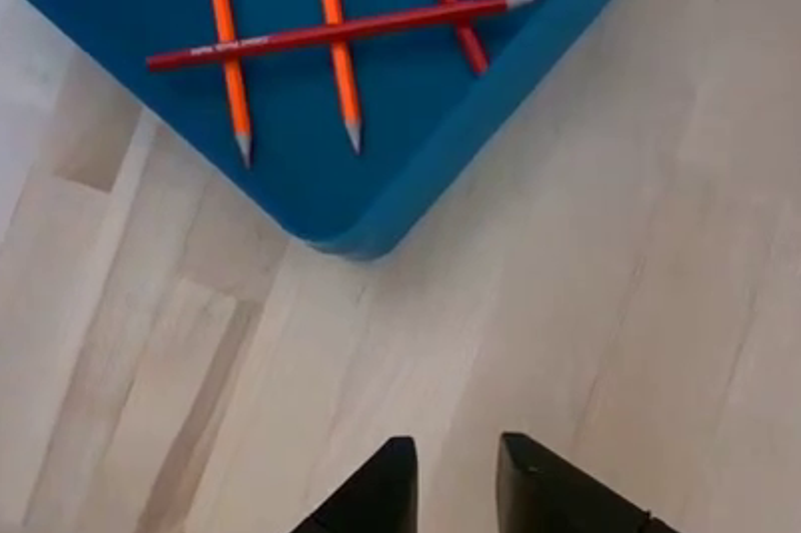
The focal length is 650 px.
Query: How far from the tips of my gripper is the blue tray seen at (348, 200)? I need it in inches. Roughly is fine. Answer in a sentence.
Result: From the end effector fingertips to the blue tray it is 8 inches.
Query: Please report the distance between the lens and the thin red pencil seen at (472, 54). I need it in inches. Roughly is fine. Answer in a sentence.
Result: The thin red pencil seen at (472, 54) has a depth from the camera of 11 inches.
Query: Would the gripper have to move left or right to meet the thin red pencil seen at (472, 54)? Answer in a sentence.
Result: Aligning the TCP with the thin red pencil seen at (472, 54) requires a shift to the right.
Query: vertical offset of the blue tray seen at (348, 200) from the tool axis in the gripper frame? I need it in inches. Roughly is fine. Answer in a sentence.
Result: In the gripper frame, the vertical correction needed to align with the blue tray seen at (348, 200) is 1 inch up.
